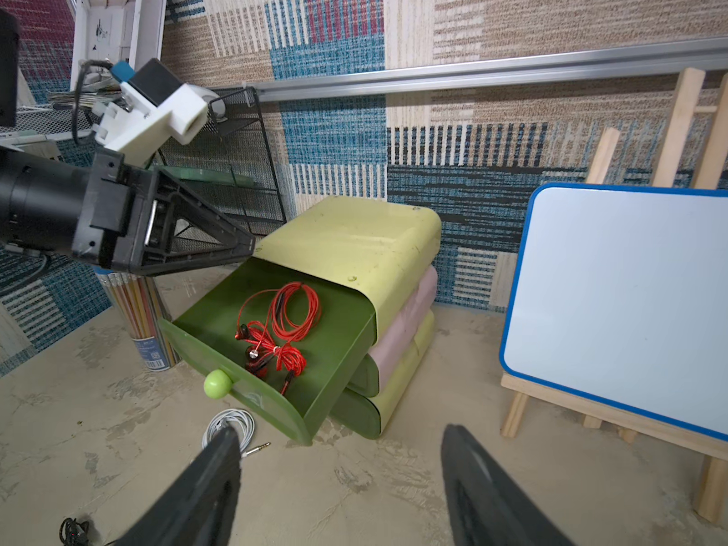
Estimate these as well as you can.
Q: Can you tell how far the green drawer seen at (204, 322) is from the camera? Round it. Say it as you would aloud.
A: Thirty-five centimetres
Q: how far behind pixel (361, 494), depth-wise, is pixel (237, 425)? Round it. Say it as you would aloud.
A: Seven centimetres
Q: How far away from the viewer does pixel (405, 63) sit? Round it. Say it as you would aloud.
A: Forty-nine centimetres
Q: Depth-wise, pixel (80, 237) or pixel (662, 401): which comes first?
A: Pixel (80, 237)
